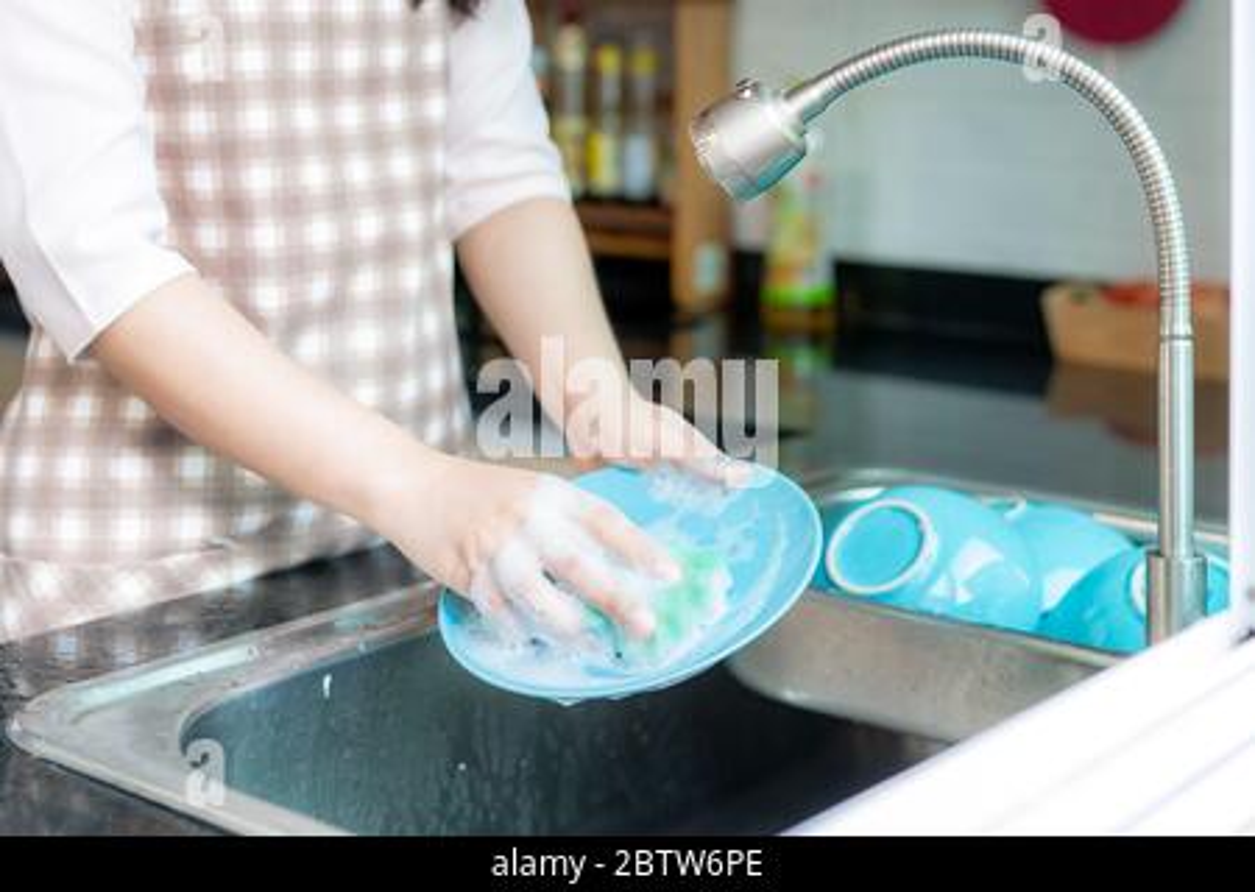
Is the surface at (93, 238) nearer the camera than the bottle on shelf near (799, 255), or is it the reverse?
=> The surface at (93, 238)
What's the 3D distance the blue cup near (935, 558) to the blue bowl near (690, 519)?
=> ~0.17 metres
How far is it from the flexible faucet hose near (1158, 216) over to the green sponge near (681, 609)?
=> ~0.33 metres
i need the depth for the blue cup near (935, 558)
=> ~1.88 metres
